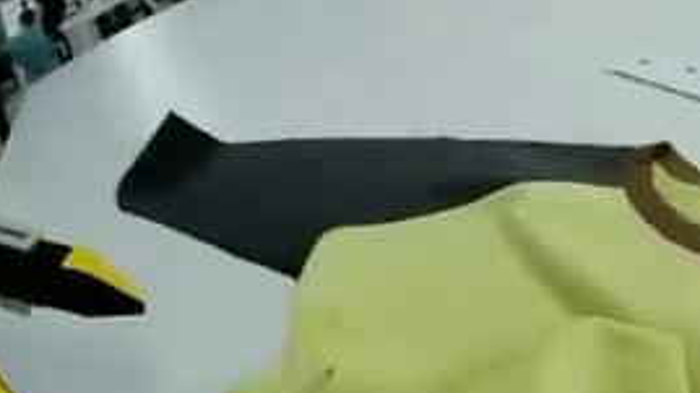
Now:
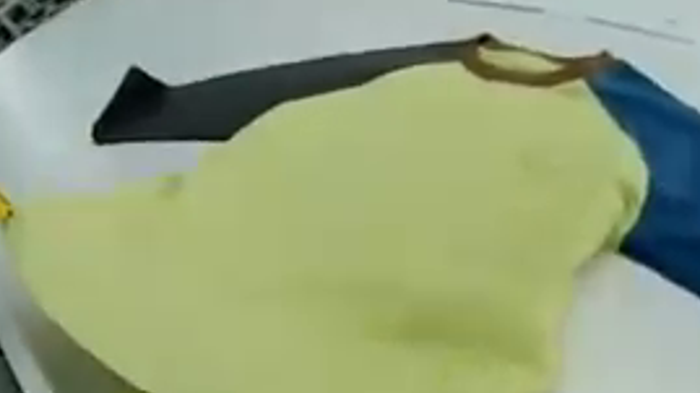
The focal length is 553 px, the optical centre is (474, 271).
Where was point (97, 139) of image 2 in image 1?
[121, 204]
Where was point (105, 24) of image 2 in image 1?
[199, 35]
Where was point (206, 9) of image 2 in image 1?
[314, 32]
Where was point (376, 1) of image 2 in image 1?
[515, 57]
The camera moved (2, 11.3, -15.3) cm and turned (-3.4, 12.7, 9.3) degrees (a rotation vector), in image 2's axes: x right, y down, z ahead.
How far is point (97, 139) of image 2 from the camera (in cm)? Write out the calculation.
Same point in image 1: (121, 204)
Lens distortion: too large to triangulate
Estimated depth ~ 47.7 cm
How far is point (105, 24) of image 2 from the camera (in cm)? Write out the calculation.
Same point in image 1: (199, 35)
Lens distortion: too large to triangulate
Estimated depth ~ 88.3 cm
